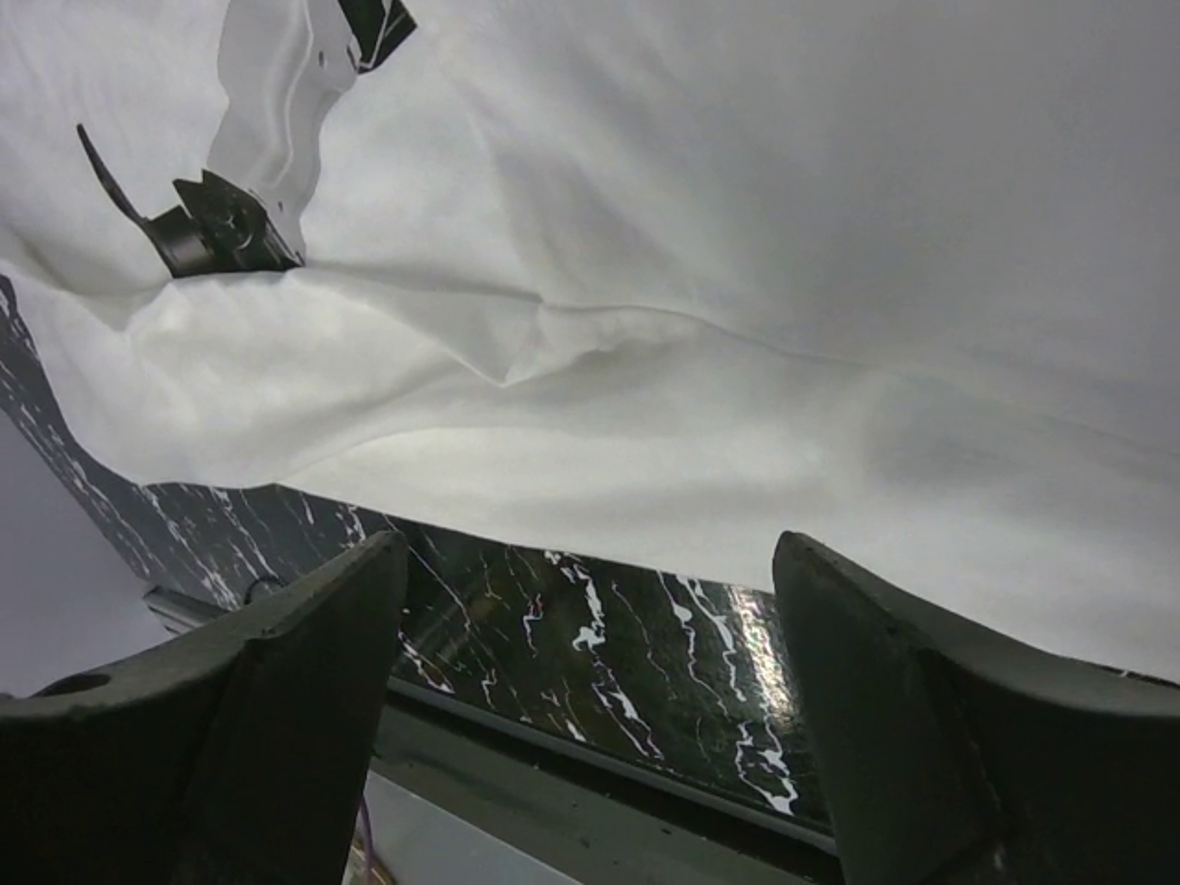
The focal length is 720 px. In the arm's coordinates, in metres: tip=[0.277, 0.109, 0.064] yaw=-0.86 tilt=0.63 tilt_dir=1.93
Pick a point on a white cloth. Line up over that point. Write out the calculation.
White cloth: pixel (673, 281)
Going straight down, the gripper lands at: (710, 417)
Error right in the image ≈ -0.013 m
Error up in the image ≈ 0.035 m
Image right, in the arm's axes = (cos(yaw), sin(yaw)) = (cos(-0.86), sin(-0.86)) = (0.652, -0.758)
Image up, in the arm's axes = (-sin(yaw), cos(yaw)) = (0.758, 0.652)
Move = error right * image right + error up * image up = -0.013 * (0.652, -0.758) + 0.035 * (0.758, 0.652) = (0.018, 0.033) m
New position = tip + move = (0.277, 0.109) + (0.018, 0.033) = (0.295, 0.142) m
Length of the move = sqrt(0.018^2 + 0.033^2) = 0.038 m
Already lined up (within 0.02 m)? 0.038 >= 0.02, so no
